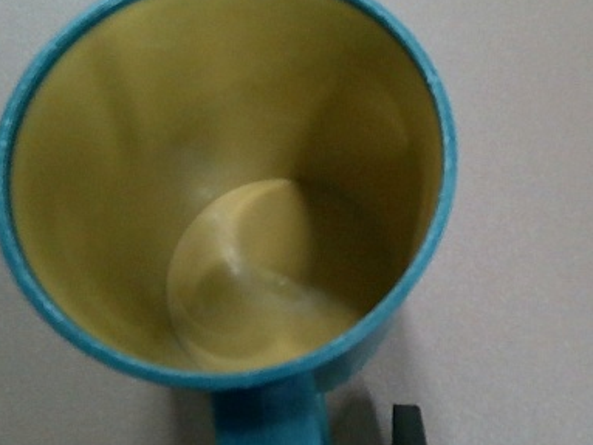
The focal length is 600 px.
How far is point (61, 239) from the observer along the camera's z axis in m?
0.128

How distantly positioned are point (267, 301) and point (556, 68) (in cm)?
14.1

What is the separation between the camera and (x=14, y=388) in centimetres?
19.3

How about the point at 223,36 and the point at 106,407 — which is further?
the point at 106,407

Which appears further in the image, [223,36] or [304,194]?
[304,194]

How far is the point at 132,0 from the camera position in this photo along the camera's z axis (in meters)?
0.121

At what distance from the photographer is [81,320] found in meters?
0.113

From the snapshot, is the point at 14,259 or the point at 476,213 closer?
the point at 14,259

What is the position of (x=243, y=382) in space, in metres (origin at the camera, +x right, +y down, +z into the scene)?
(-0.008, 0.025, 0.095)

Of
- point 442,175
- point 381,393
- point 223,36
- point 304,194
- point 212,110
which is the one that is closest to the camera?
point 442,175

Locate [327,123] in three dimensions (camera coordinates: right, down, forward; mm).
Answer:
(9, -27, 166)

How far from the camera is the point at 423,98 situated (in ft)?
0.388

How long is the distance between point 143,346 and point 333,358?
0.060 m

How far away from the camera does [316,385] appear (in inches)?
4.76

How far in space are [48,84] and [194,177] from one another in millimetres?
67

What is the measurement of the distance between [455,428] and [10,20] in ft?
0.724

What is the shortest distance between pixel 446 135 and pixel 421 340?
99 millimetres

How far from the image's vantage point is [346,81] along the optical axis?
0.470ft

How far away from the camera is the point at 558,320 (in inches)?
7.39

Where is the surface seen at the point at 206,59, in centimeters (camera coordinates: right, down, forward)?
(-2.0, -3.7, 14.2)

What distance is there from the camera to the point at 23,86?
115 millimetres

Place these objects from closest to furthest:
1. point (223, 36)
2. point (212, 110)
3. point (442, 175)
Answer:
point (442, 175), point (223, 36), point (212, 110)

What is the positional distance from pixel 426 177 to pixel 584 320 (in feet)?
0.322
